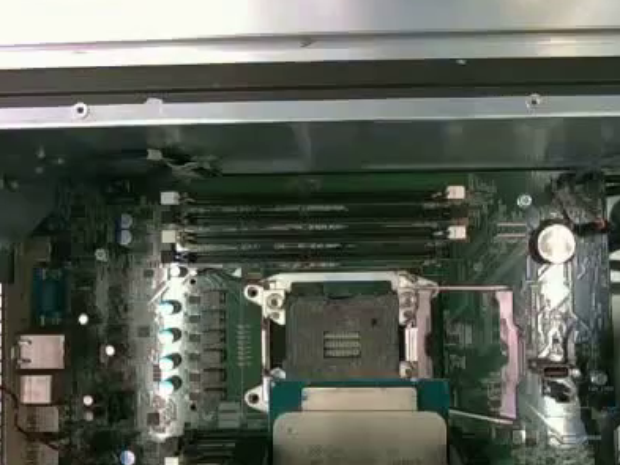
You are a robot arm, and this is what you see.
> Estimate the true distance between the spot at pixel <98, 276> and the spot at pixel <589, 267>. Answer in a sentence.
A string stretched from the spot at pixel <98, 276> to the spot at pixel <589, 267> would measure 26.2cm.
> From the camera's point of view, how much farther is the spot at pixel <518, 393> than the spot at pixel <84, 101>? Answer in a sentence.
The depth gap between the spot at pixel <84, 101> and the farther spot at pixel <518, 393> is 13.4cm.
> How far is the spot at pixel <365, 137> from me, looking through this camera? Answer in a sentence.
The spot at pixel <365, 137> appears at a camera distance of 25.8cm.
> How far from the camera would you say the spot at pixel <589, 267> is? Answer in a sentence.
From where the picture was taken, the spot at pixel <589, 267> is about 32.9cm away.
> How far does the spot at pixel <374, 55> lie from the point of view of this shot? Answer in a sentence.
The spot at pixel <374, 55> appears at a camera distance of 36.1cm.
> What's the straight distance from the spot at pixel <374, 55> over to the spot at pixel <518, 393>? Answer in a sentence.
Measured point to point, the spot at pixel <374, 55> and the spot at pixel <518, 393> are 20.3cm apart.
